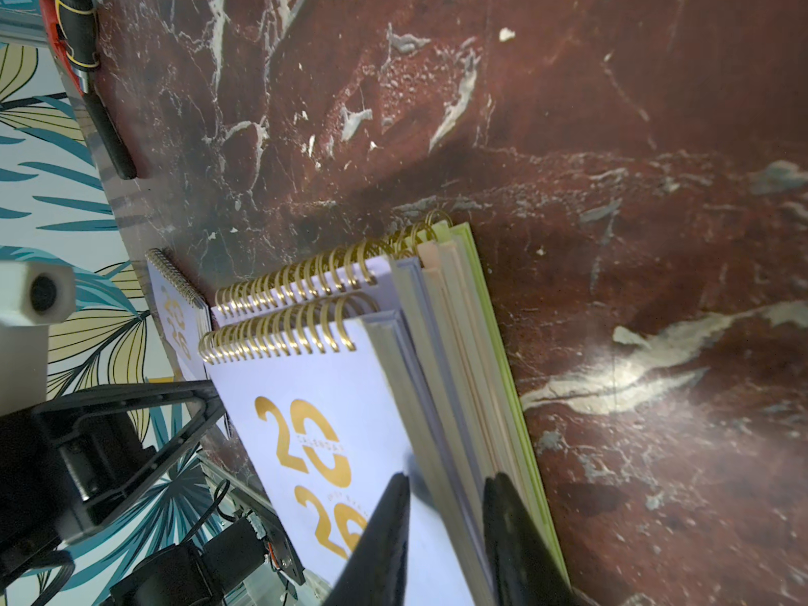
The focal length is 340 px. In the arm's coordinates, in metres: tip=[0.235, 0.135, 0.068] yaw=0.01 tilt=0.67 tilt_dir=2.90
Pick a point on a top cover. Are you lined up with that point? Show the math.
Top cover: pixel (311, 398)
Spot straight below the gripper: (449, 491)
Gap right in the image ~ -0.056 m
Gap up in the image ~ 0.009 m
Image right, in the arm's axes = (cos(yaw), sin(yaw)) = (cos(0.01), sin(0.01)) = (1.000, 0.010)
Image up, in the arm's axes = (-sin(yaw), cos(yaw)) = (-0.010, 1.000)
Move = gap right * image right + gap up * image up = -0.056 * (1.000, 0.010) + 0.009 * (-0.010, 1.000) = (-0.056, 0.008) m
Goal = tip + move = (0.235, 0.135) + (-0.056, 0.008) = (0.179, 0.143) m
Distance to move = sqrt((-0.056)**2 + 0.008**2) = 0.057 m
Lined up (within 0.02 m)? 0.057 >= 0.02, so no
